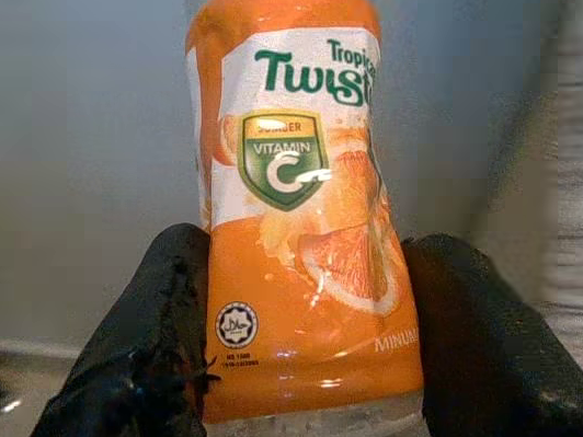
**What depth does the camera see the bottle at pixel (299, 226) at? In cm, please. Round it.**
It's roughly 8 cm from the lens.

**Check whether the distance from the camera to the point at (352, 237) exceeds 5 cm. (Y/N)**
Y

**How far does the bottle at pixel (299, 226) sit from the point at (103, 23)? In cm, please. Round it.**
About 34 cm apart.

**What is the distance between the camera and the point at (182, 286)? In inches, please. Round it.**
Somewhere near 3 in.

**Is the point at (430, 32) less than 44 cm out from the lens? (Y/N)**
Y

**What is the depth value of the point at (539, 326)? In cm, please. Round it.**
Looks like 7 cm.

